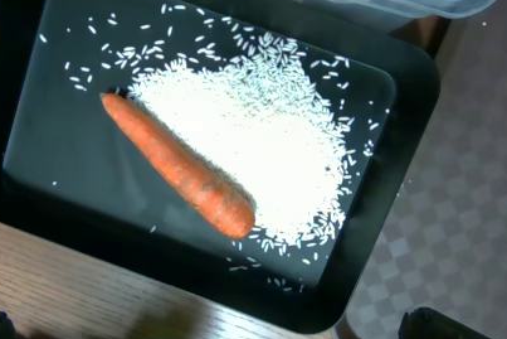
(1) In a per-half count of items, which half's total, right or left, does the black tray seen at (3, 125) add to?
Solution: left
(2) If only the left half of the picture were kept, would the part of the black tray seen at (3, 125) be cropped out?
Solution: no
